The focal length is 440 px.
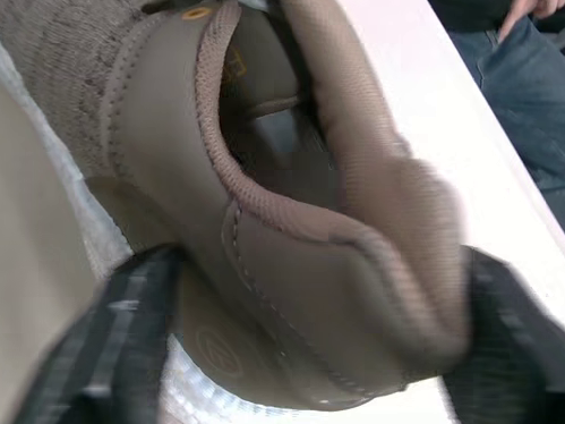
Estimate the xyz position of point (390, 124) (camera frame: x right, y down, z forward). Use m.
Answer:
(0.018, -0.015, 0.077)

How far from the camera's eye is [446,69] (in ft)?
0.856

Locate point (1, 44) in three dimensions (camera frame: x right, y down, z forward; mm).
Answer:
(-80, -48, 120)

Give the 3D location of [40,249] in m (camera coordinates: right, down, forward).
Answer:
(-0.078, 0.012, 0.136)

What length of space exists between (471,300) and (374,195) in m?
0.024

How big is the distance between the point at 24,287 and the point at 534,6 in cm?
84.0

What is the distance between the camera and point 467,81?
26.5cm

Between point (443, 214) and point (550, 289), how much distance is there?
0.214 meters

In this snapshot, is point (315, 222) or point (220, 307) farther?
point (220, 307)

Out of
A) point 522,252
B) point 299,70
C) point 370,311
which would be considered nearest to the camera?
point 370,311

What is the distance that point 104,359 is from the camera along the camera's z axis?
61 mm

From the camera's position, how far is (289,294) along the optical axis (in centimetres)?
7.2

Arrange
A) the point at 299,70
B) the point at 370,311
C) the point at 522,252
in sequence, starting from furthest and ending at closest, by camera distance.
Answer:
the point at 522,252, the point at 299,70, the point at 370,311

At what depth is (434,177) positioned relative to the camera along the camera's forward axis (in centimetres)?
6.8

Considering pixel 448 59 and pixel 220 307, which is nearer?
pixel 220 307

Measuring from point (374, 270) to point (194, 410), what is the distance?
9.7cm

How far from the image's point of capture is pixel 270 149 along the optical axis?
95 millimetres

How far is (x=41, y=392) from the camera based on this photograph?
0.194 feet

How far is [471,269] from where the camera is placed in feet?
0.254

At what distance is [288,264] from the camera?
0.227 feet

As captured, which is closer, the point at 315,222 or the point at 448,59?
the point at 315,222

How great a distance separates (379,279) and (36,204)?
0.123 m
